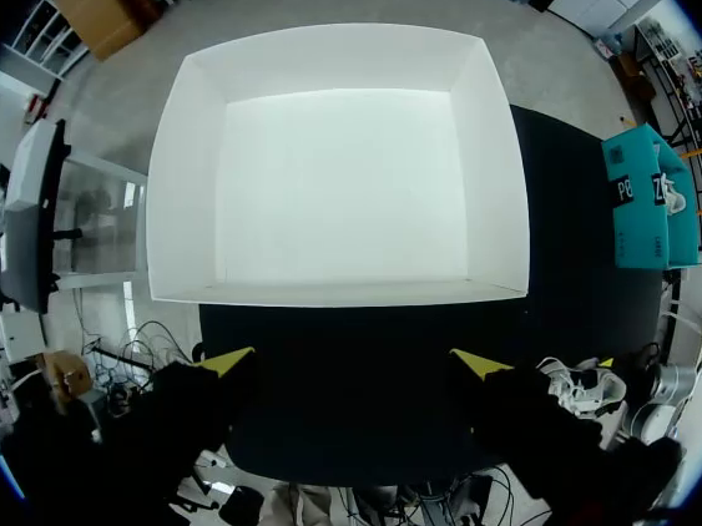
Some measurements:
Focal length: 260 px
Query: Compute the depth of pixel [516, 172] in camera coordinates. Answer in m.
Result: 0.211 m
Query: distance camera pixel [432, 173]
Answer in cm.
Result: 34.4 cm
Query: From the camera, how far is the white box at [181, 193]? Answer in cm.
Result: 26.2 cm
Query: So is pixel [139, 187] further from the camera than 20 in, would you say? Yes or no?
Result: Yes
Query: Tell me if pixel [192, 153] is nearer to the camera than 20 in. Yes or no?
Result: Yes
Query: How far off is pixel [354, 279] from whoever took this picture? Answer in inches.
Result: 13.7 in
